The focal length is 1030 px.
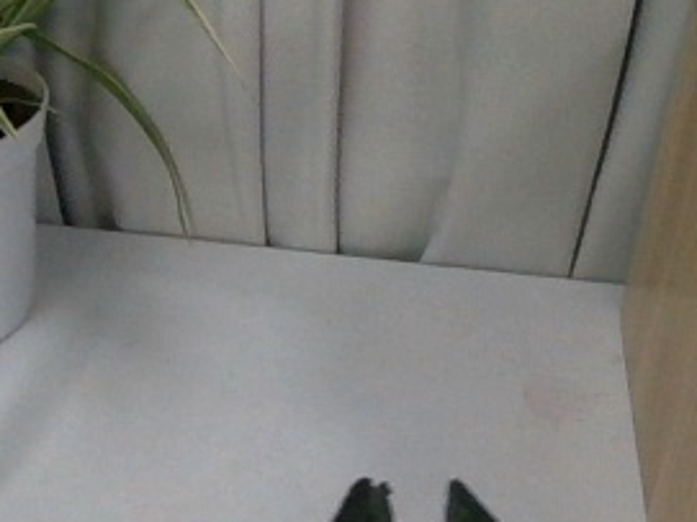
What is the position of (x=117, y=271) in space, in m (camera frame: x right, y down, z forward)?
(-0.151, 0.007, 0.666)

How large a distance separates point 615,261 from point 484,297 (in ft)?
0.283

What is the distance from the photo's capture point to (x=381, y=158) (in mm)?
652

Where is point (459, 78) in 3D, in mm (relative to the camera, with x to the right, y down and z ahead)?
(64, -106, 612)

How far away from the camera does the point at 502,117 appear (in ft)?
2.010

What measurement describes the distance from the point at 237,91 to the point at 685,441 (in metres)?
0.334

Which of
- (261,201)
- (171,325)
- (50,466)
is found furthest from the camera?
(261,201)

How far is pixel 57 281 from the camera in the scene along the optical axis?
2.141ft

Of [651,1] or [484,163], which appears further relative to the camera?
[484,163]

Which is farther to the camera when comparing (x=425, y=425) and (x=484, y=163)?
(x=484, y=163)

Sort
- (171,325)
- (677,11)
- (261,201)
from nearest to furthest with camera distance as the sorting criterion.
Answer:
1. (677,11)
2. (171,325)
3. (261,201)

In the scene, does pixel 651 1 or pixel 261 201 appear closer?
pixel 651 1

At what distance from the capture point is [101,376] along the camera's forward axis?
1.876 ft

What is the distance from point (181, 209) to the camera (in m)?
0.683

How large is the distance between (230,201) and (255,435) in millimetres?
197

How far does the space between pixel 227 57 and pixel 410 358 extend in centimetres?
20.7

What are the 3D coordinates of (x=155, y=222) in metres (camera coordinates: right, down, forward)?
(-0.133, -0.026, 0.704)

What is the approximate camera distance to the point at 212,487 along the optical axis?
501mm

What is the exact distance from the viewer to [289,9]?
59.5 centimetres

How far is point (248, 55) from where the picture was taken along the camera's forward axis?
0.611 meters

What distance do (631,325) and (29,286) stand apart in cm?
35.5

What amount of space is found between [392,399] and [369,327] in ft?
0.226

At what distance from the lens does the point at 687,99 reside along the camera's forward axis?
52.6cm
